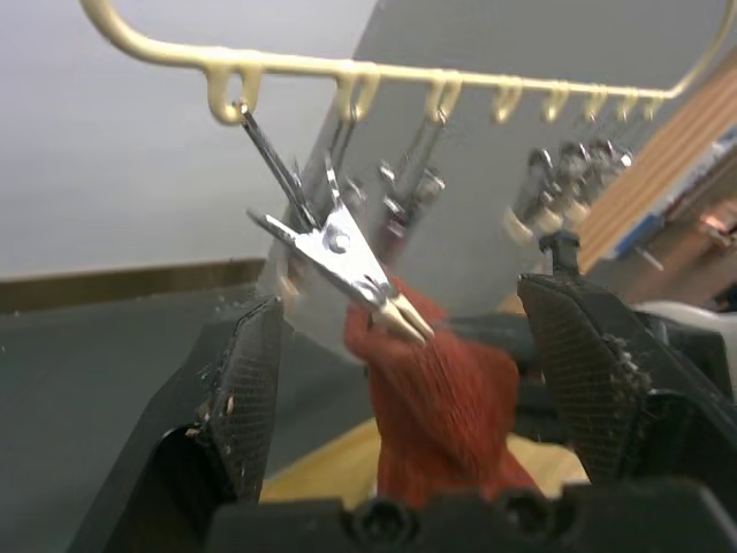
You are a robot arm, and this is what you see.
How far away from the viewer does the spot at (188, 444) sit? 6.4 cm
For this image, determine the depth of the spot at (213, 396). 6.7 cm
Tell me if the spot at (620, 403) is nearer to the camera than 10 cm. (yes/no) yes
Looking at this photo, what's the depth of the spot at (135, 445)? 6.2 cm
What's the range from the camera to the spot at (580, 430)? 8.0 cm
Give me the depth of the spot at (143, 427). 6.4 cm
